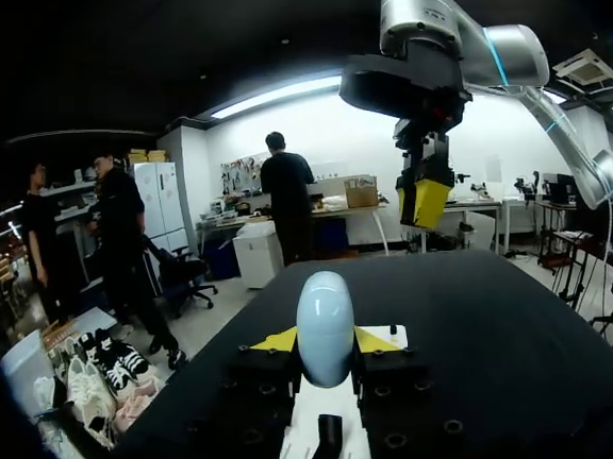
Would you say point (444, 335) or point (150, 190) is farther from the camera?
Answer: Of point (444, 335) and point (150, 190), the more distant from the viewpoint is point (150, 190).
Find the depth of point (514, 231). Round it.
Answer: Point (514, 231) has a depth from the camera of 237 cm.
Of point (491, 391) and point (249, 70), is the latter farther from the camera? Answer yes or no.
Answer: yes
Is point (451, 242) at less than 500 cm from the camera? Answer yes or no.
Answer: yes
